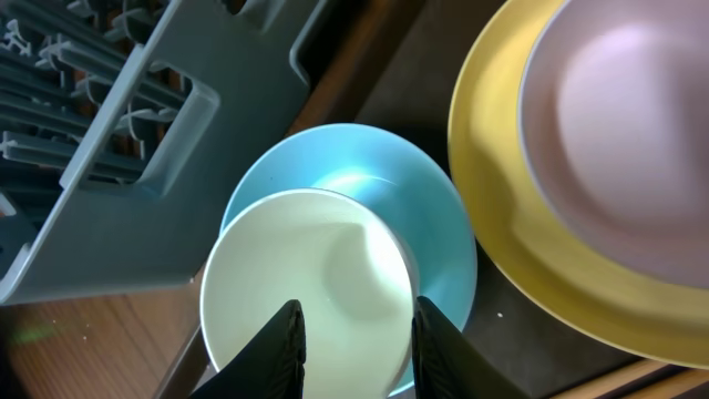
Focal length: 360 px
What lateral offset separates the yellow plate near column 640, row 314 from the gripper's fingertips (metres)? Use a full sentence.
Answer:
The left-right offset of the yellow plate near column 640, row 314 with respect to the end effector is 0.126 metres right.
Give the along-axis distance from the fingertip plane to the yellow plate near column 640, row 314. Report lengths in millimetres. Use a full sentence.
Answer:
Projected onto the approach axis, the distance from the fingertips to the yellow plate near column 640, row 314 comes to 49 millimetres.
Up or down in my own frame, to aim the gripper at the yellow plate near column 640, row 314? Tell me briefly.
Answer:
Move the gripper down.
